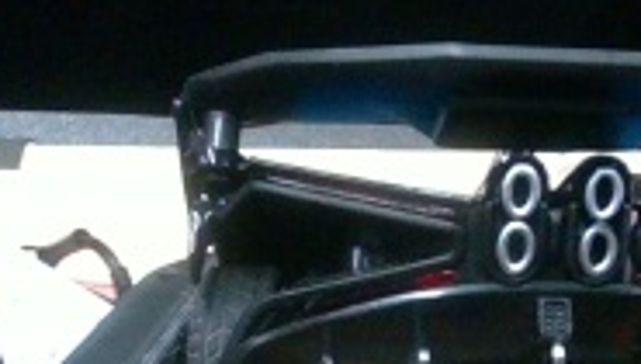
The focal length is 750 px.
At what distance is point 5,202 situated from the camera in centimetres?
58.0

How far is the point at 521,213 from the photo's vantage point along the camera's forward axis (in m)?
0.073

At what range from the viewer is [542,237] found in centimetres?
7.3

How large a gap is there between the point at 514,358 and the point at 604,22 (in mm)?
1560

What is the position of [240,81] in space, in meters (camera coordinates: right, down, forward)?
(-0.008, -0.010, 0.080)

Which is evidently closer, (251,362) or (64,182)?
(251,362)

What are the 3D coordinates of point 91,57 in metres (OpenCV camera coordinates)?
(-0.424, -0.229, 1.509)

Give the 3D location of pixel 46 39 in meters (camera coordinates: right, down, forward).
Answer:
(-0.495, -0.255, 1.483)

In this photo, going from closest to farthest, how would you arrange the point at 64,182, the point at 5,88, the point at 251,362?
1. the point at 251,362
2. the point at 64,182
3. the point at 5,88

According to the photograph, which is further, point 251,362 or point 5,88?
point 5,88

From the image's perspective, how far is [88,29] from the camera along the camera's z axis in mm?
1472

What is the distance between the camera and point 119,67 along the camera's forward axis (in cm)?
152.5

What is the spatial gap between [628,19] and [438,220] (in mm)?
1569

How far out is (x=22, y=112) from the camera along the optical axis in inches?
62.16

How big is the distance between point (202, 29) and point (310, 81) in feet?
4.723

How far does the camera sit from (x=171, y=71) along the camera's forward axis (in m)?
1.532

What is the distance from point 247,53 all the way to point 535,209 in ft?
4.820

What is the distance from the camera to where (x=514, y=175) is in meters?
0.073

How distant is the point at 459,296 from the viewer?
7.3cm

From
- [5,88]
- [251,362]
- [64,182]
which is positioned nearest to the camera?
[251,362]

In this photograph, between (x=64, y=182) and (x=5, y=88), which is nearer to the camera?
(x=64, y=182)

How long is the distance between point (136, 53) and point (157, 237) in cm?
100.5
